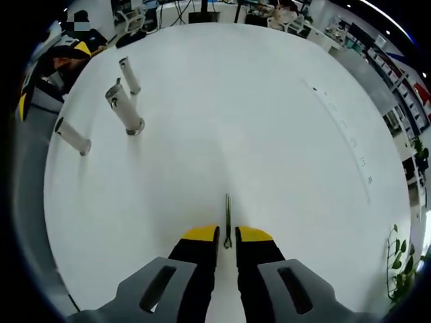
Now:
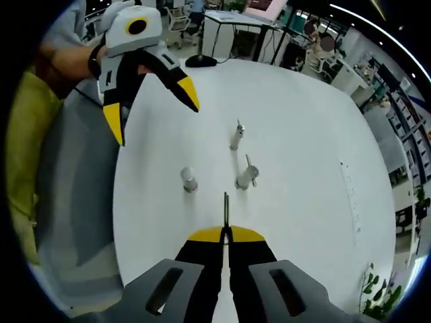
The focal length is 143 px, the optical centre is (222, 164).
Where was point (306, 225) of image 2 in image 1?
[267, 177]
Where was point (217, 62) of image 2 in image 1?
[148, 33]
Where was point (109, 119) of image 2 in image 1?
moved
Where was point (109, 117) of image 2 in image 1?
moved
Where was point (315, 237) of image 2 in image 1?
[296, 199]
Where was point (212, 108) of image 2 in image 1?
hidden
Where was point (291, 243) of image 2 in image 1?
[239, 215]
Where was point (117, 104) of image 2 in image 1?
moved
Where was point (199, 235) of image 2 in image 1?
on the gripper
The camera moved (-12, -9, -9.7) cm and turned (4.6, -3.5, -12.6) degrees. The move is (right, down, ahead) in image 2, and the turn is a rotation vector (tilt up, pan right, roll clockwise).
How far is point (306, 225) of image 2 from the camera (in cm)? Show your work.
Same point in image 1: (267, 177)
Lens distortion: too large to triangulate
Depth by eye: about 23.5 cm
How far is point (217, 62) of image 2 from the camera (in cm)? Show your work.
Same point in image 1: (148, 33)
Lens distortion: too large to triangulate
Depth by eye: about 42.2 cm
